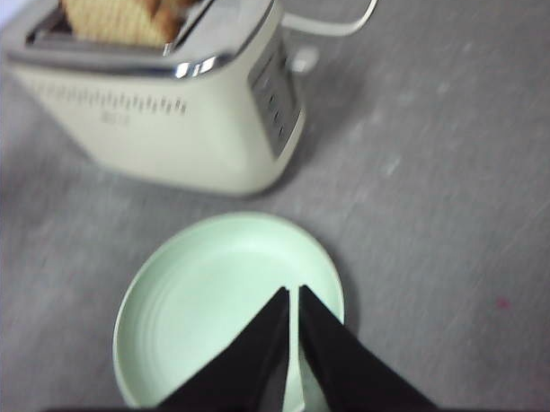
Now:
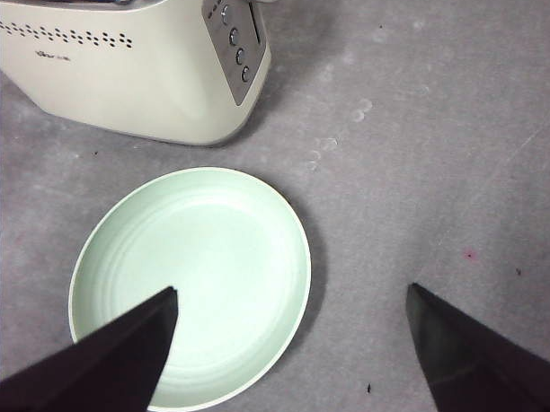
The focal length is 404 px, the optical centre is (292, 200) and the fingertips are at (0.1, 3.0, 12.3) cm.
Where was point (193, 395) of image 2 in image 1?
out of view
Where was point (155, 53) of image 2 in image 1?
[204, 118]
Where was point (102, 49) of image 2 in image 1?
[159, 115]
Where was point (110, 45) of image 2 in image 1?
[166, 112]
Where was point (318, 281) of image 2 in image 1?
[351, 325]
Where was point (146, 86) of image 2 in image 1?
[195, 145]
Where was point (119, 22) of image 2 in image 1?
[176, 94]
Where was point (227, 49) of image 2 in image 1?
[266, 114]
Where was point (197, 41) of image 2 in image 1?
[241, 108]
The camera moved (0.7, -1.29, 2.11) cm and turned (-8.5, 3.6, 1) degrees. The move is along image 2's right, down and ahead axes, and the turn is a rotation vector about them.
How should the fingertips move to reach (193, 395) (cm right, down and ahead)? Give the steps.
Same point in image 1: out of view, so can't triangulate
Depth by eye ≈ 29.6 cm
Right of the camera ≈ -7.1 cm
Down from the camera ≈ 14.2 cm
Offset = (right, down, depth) − fingertips = (-7.1, 14.2, 29.6) − (0.1, 3.0, 12.3) = (-7.2, 11.2, 17.3) cm
Between the fingers? no
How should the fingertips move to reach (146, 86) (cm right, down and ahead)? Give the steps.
Same point in image 1: (195, 145)
Lens distortion: small
Corrected for the turn = (195, 145) rotated by (8.5, -3.6, -1) degrees = (163, 83)
Disparity in x = 163 − 146 = 17 px
Pixels from centre = 163 − 292 = -129 px
Depth = (focal length × move right − pixels from centre × move ahead) ÷ disparity = (404 × 0.7 − (-129) × 2.11) ÷ 17 = (282.8 − (-272.19)) ÷ 17 = 554.99 ÷ 17 = 32.6 cm
Right of the camera ≈ -11.6 cm
Down from the camera ≈ -9.2 cm
Offset = (right, down, depth) − fingertips = (-11.6, -9.2, 32.6) − (0.1, 3.0, 12.3) = (-11.7, -12.2, 20.3) cm
Between the fingers? no
